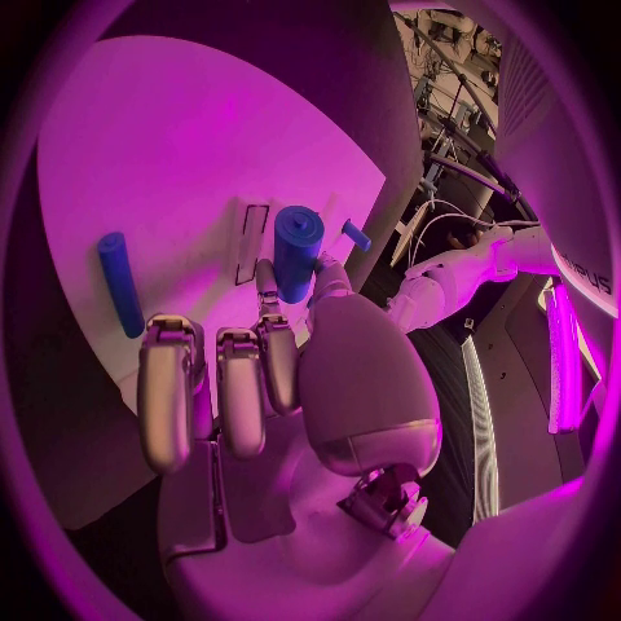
What distance is the point at (353, 167) from the camera at?
180 mm
Find the distance between the point at (353, 167) and the point at (278, 185).
114 mm
What distance separates the point at (364, 152) from the camera?
177 mm
the point at (269, 196) vs the point at (458, 286), which is further away
the point at (458, 286)
How far from the camera would you say the point at (371, 123) is?
152 mm
Work out how far the point at (278, 185) is from the camera's viewpoint.
123 mm
Quick one: depth of the point at (211, 285)?
128 mm
